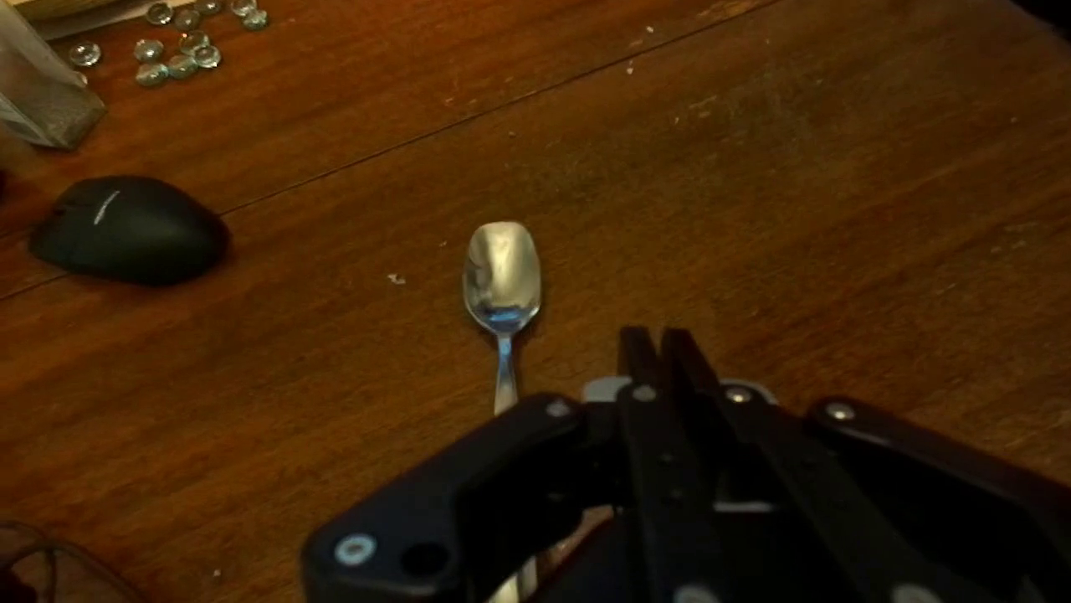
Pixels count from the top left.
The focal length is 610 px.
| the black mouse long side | 3.8 inches |
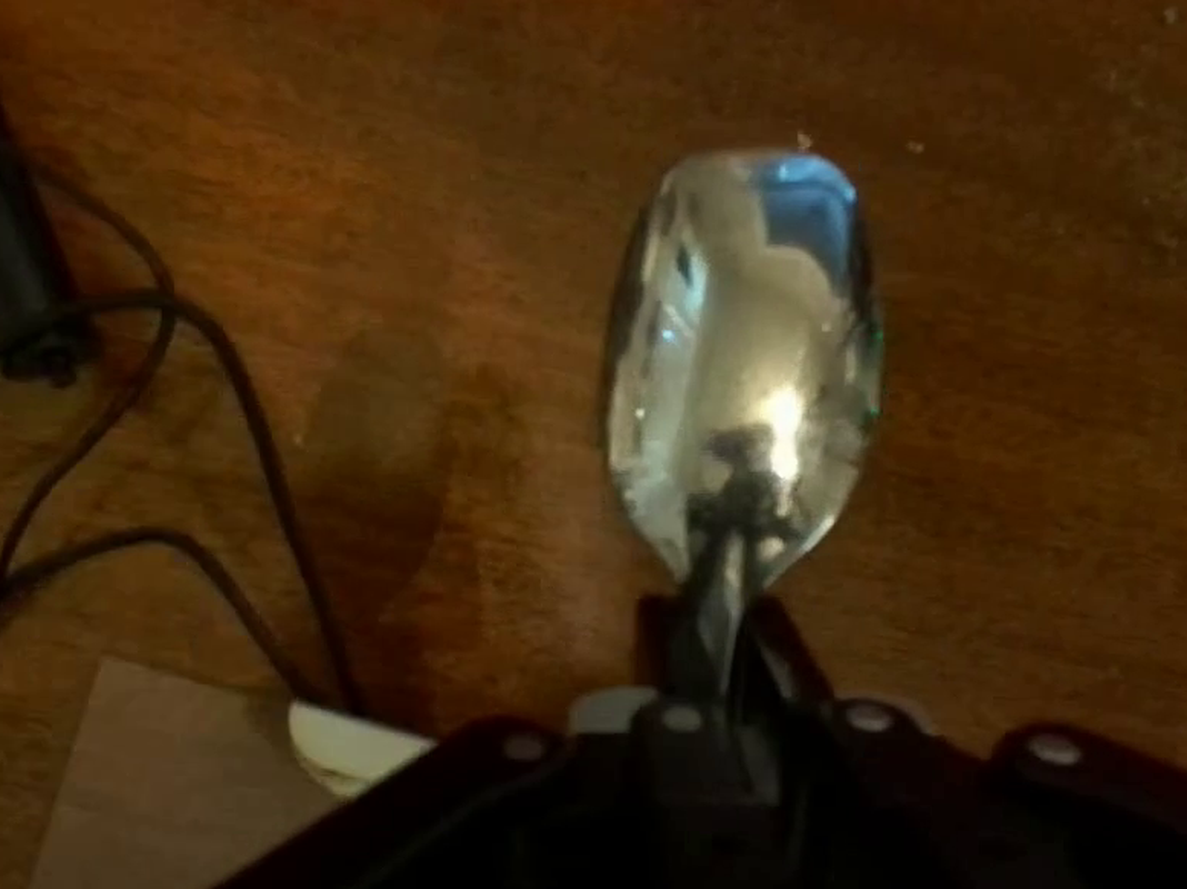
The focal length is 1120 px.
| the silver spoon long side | 2.6 inches |
